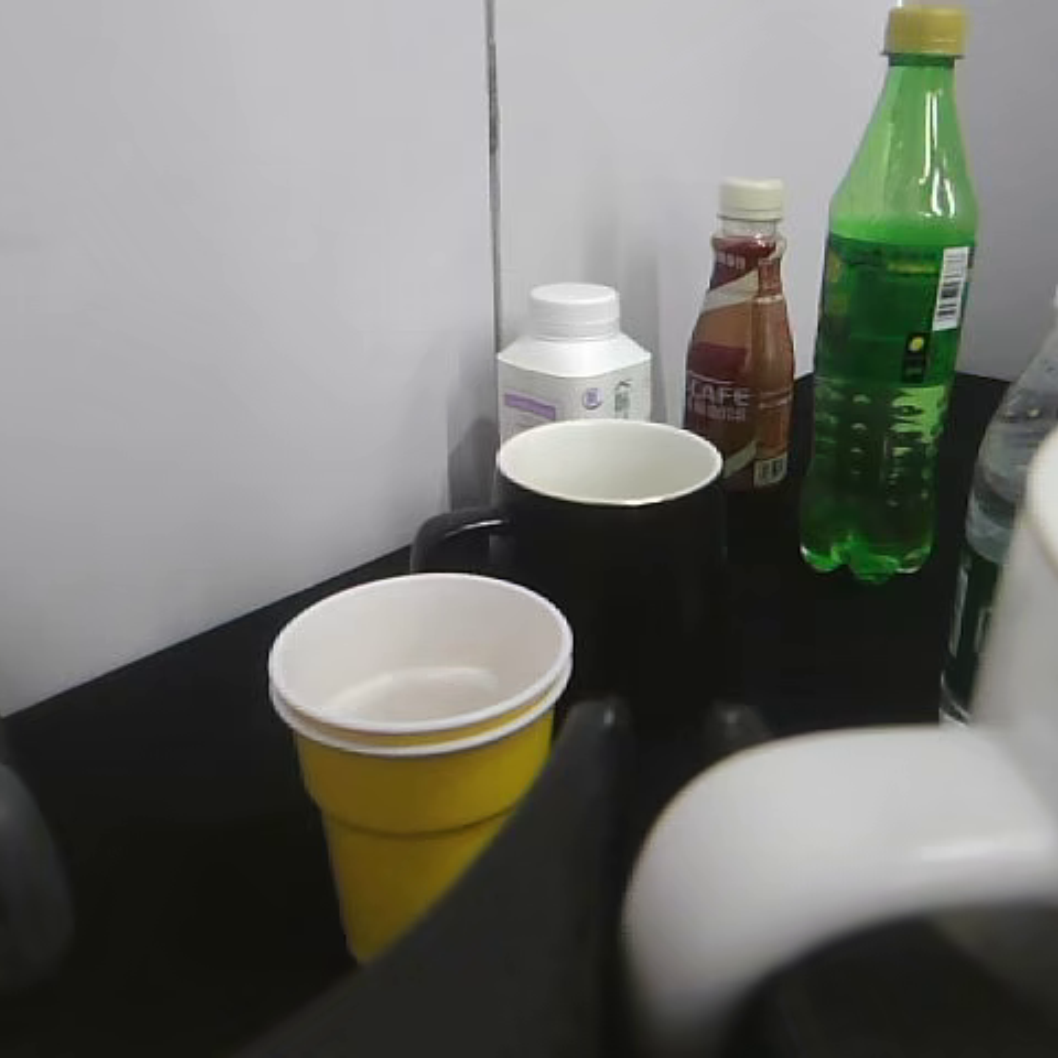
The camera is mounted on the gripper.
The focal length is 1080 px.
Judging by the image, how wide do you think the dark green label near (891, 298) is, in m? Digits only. 0.056
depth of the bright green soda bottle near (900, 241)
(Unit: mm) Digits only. 434
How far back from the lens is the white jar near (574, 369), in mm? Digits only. 457
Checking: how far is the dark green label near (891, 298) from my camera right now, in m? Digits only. 0.440
